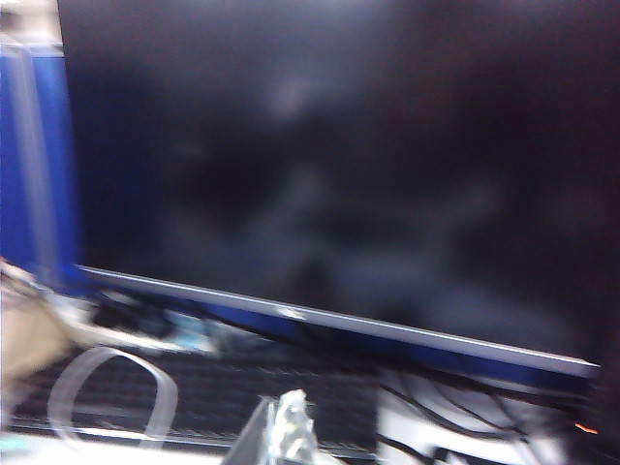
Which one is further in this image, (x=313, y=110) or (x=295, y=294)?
(x=295, y=294)

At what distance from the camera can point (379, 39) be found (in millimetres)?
397

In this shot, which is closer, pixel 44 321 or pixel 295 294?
pixel 295 294

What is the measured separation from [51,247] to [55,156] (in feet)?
0.57

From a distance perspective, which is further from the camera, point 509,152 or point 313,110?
point 313,110

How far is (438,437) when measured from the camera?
518 mm

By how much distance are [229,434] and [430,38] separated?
43.5 centimetres

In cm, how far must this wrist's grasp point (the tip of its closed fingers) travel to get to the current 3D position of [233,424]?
42.5

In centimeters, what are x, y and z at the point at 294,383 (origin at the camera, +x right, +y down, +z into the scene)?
(-2.6, 18.2, 53.0)

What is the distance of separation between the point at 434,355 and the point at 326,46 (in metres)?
0.45

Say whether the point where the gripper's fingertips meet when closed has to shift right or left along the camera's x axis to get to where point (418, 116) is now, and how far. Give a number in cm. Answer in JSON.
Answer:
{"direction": "right", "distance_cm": 10.3}

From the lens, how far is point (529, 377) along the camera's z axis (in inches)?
23.87

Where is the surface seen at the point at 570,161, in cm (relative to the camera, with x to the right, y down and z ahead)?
(21.8, -6.0, 37.9)

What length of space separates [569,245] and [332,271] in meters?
0.23

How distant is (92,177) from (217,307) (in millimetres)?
272

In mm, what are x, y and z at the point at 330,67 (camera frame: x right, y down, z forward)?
(14, -155, 417)

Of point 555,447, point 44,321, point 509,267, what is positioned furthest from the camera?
point 44,321

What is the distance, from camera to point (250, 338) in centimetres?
68.6

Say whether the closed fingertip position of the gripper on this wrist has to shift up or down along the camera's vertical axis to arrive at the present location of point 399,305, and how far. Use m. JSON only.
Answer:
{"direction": "down", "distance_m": 0.042}

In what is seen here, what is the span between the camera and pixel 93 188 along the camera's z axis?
551 millimetres

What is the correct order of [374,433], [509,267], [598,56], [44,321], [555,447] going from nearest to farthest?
[598,56]
[509,267]
[374,433]
[555,447]
[44,321]

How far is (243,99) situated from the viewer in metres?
0.45

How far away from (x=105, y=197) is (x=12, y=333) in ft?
0.67

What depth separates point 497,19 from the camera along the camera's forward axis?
36.4cm

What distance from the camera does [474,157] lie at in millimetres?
401

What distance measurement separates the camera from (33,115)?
742mm

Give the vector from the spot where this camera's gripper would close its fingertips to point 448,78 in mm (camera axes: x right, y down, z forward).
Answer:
(125, -171, 293)
